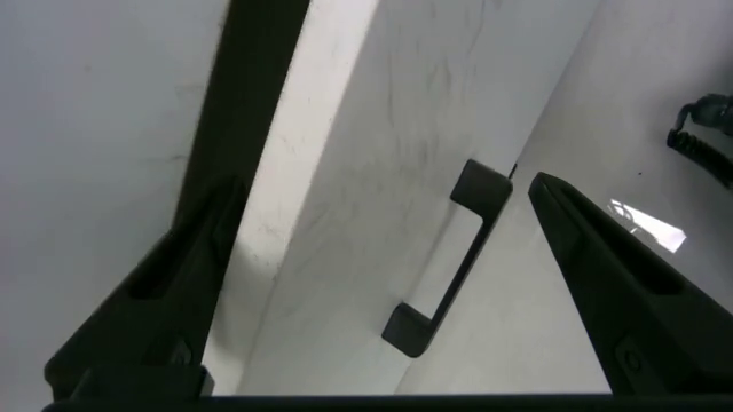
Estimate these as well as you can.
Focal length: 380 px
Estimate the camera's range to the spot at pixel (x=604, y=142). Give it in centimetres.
47.3 cm
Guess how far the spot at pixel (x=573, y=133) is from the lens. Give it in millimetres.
489 mm
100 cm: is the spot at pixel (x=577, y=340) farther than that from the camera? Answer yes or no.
no
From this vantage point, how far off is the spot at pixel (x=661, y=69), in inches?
17.5 in
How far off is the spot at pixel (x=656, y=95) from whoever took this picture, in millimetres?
447 mm
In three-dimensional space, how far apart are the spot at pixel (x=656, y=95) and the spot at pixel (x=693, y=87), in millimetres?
34 mm
